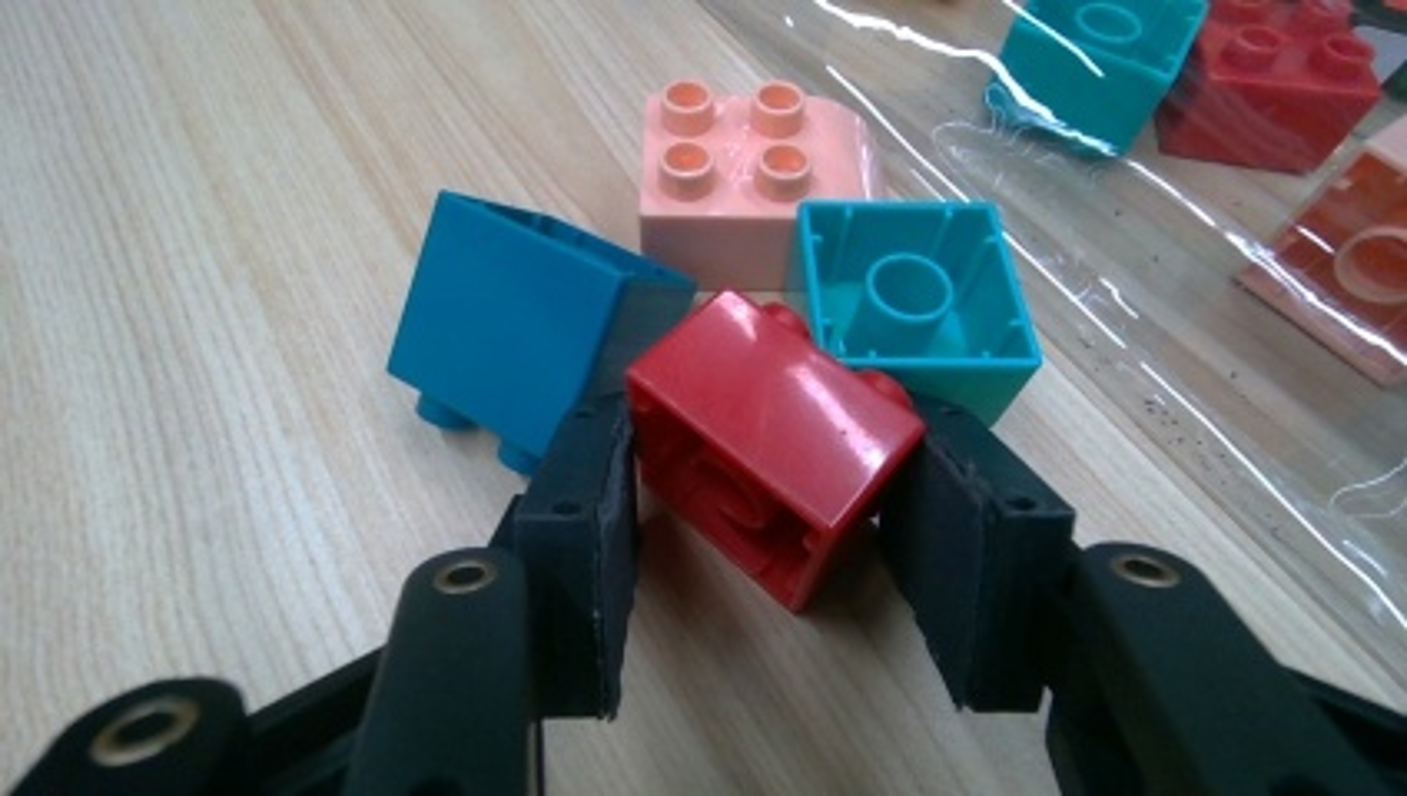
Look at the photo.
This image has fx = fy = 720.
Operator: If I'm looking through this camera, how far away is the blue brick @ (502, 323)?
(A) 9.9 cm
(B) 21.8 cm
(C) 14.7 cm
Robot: A
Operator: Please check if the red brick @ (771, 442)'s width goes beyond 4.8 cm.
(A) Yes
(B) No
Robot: B
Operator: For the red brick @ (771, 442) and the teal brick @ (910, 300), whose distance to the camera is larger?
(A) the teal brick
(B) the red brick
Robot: A
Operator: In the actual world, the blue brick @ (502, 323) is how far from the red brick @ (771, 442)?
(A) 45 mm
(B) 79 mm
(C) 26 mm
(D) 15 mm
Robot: A
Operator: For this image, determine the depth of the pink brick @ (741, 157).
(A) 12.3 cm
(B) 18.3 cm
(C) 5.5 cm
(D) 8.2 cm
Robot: A
